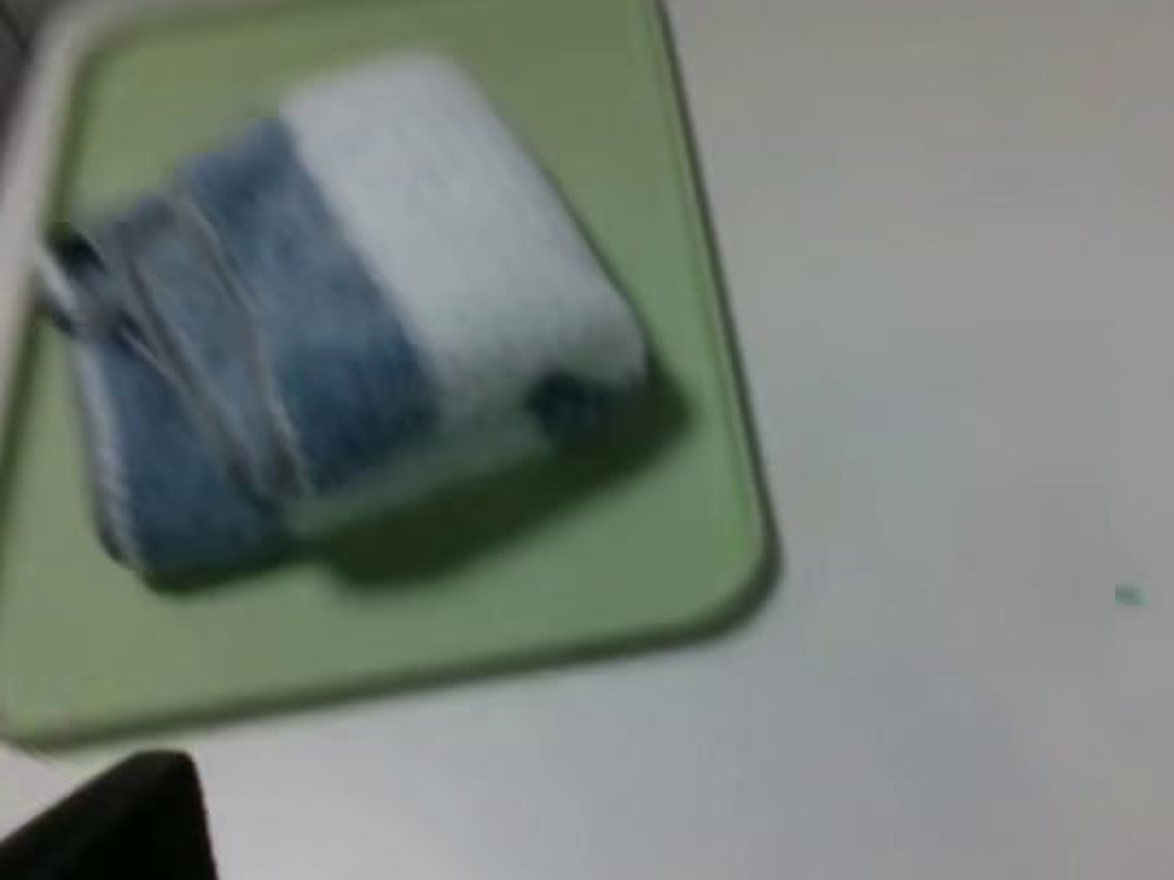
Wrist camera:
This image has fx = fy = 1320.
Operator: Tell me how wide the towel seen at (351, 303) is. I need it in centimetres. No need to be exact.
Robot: The towel seen at (351, 303): about 17 cm.
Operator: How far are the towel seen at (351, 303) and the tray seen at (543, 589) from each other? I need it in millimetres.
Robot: About 106 mm.
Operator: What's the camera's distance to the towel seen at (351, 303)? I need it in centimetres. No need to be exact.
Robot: Estimated at 40 cm.
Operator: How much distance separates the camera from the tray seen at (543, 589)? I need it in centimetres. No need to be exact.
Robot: I'd estimate 42 cm.
